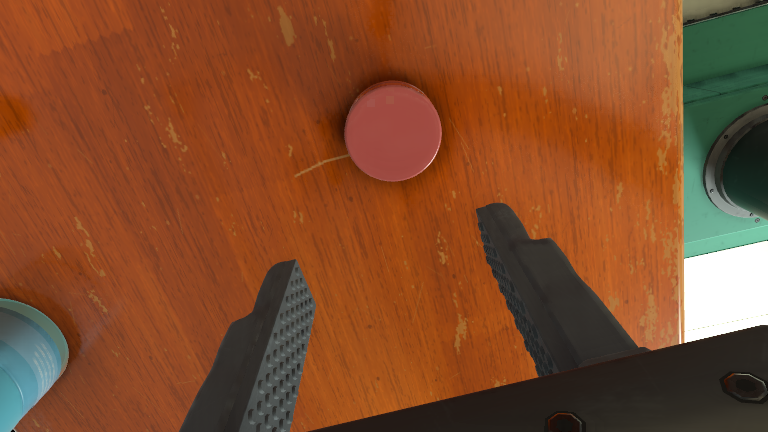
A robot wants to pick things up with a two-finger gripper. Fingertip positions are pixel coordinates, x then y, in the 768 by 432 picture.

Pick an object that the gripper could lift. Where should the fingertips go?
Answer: [[324, 136], [463, 119]]

